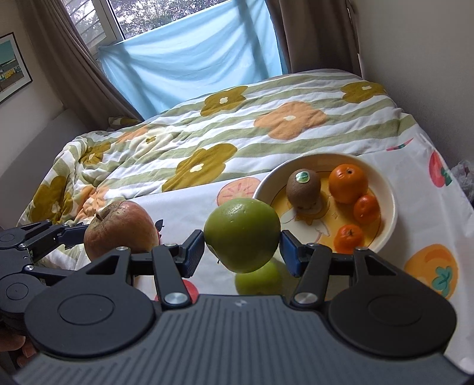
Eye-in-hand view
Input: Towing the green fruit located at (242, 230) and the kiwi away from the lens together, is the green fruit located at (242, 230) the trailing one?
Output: yes
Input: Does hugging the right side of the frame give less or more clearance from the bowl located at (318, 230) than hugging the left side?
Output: less
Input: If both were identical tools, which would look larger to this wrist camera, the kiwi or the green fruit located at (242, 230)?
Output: the green fruit
